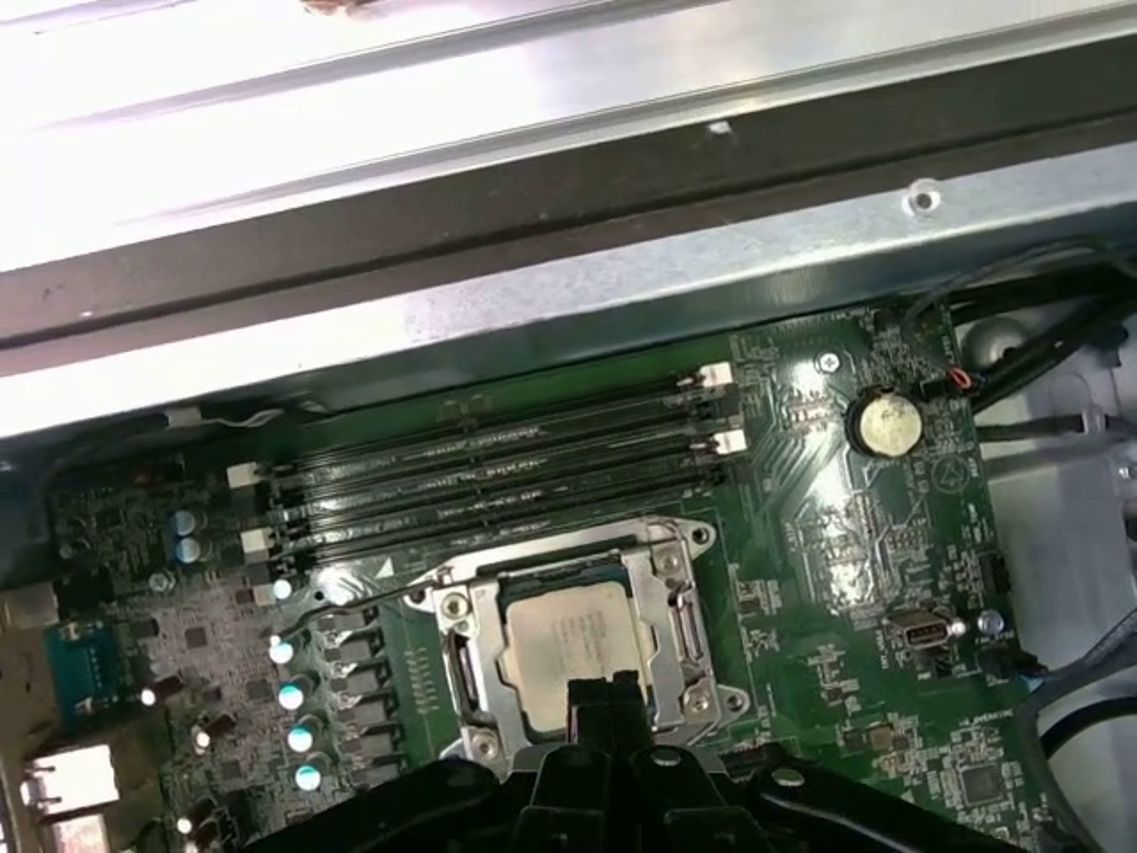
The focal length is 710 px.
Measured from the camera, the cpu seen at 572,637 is 221 millimeters away.
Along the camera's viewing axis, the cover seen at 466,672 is 225 millimeters out.
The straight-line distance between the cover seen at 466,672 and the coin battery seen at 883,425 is 155 millimeters.
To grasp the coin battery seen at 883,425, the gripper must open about 24 millimeters.
